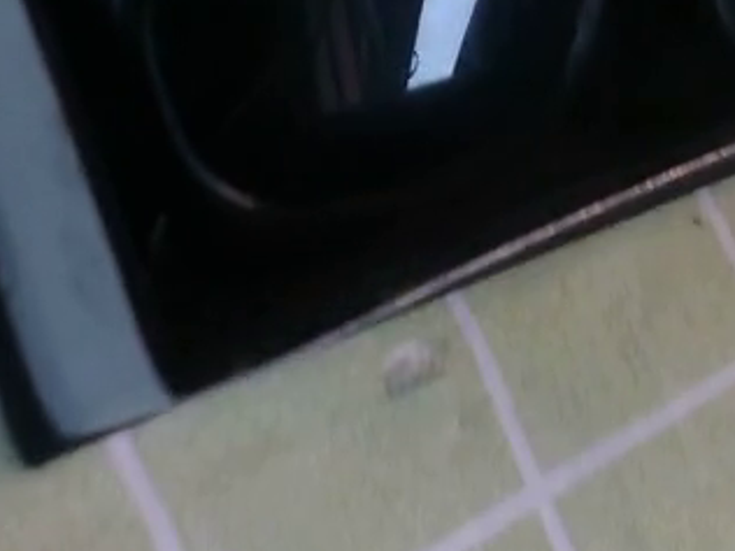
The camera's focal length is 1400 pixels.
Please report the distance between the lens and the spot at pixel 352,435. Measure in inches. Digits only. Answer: 6.5
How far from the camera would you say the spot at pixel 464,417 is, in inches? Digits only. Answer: 6.7
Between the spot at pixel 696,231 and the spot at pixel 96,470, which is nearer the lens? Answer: spot at pixel 96,470
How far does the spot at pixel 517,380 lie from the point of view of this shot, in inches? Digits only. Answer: 6.8
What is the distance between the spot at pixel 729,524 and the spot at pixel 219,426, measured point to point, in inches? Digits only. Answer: 2.8
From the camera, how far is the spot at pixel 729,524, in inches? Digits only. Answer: 7.2
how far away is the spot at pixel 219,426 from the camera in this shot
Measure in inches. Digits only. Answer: 6.3
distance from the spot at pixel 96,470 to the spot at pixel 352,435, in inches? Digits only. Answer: 1.2
